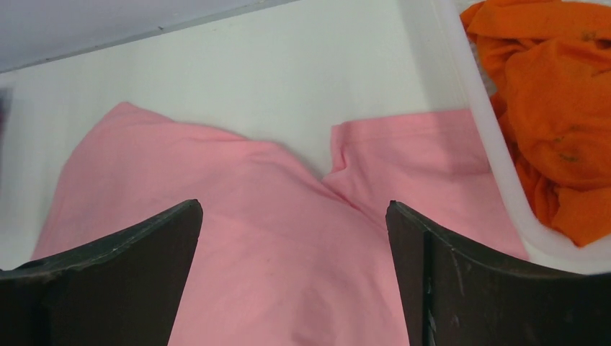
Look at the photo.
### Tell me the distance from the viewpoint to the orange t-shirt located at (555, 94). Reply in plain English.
24.3 cm or so.

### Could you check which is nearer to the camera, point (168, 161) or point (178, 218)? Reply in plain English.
point (178, 218)

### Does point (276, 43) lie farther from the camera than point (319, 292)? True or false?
True

